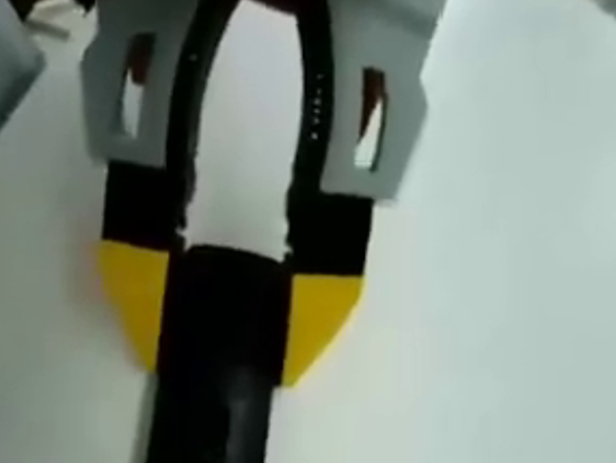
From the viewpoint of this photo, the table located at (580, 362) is 19.3 cm away.
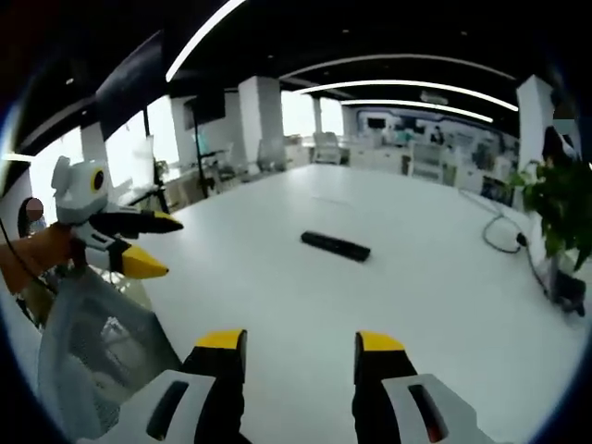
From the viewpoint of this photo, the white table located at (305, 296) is 28.5 cm away.
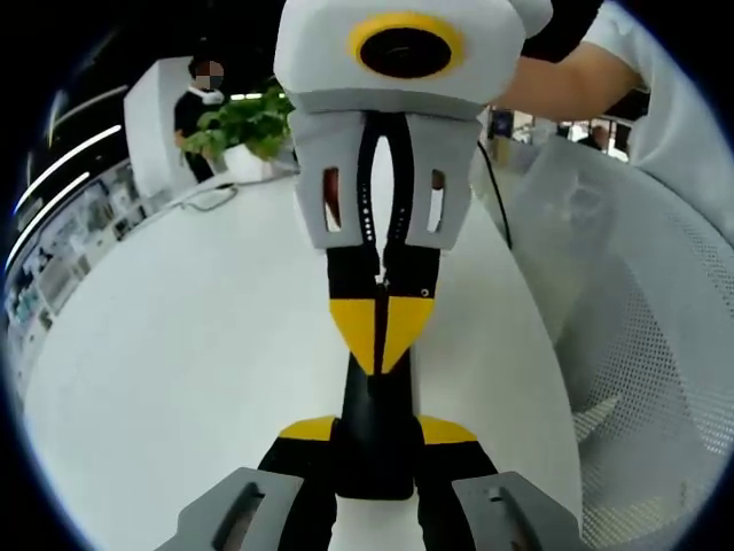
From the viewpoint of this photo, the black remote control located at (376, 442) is 9.8 cm away.
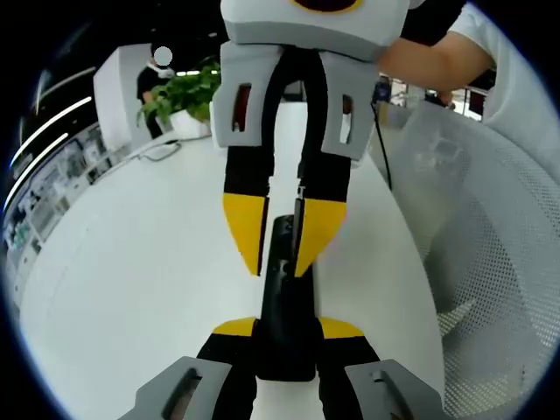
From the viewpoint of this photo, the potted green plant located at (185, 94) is 42.8 cm away.
